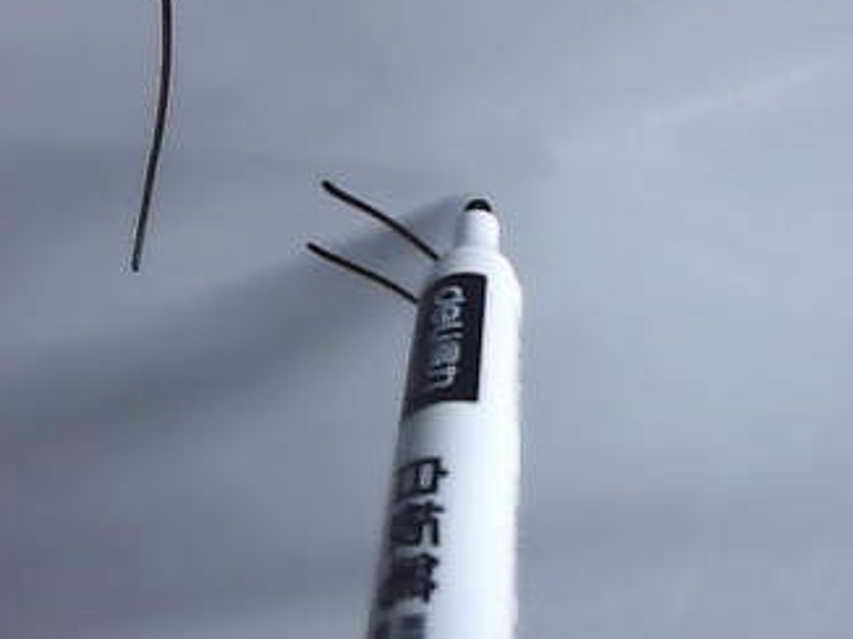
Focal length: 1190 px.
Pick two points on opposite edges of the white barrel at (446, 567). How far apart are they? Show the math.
Physical size ≈ 1.4 cm
Opposite edges: (381, 559), (513, 577)
Apparent size = √((513 - 381)² + (577 - 559)²) = 133 px
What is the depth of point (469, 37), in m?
0.188
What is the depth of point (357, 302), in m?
0.223
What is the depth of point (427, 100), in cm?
19.6
